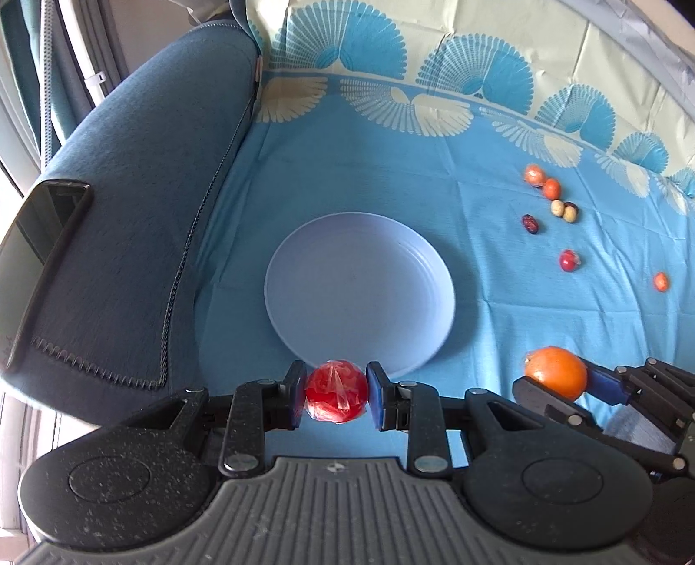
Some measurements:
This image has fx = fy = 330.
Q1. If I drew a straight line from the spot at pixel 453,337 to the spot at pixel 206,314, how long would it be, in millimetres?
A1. 266 millimetres

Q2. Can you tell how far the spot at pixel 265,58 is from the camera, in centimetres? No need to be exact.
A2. 49 centimetres

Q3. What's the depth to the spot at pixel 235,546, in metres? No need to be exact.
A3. 0.04 metres

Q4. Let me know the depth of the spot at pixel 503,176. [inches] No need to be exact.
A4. 19 inches

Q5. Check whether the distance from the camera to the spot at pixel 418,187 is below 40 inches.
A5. yes

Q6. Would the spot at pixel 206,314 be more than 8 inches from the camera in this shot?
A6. yes

